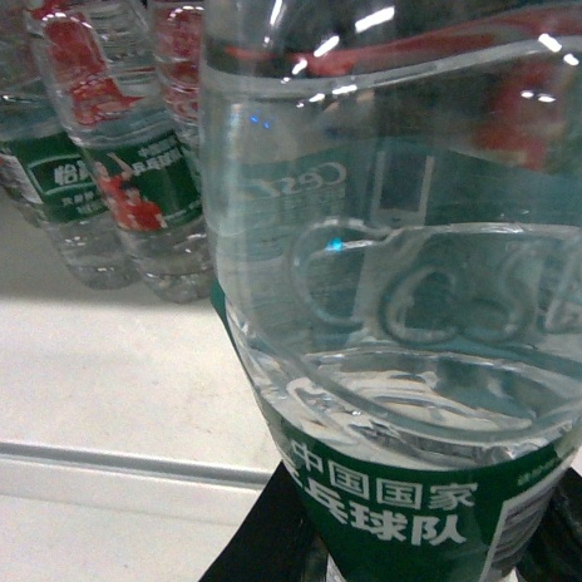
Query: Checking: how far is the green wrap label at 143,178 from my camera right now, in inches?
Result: Approx. 10.7 inches.
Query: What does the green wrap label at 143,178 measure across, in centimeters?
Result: Approx. 4.9 centimeters.
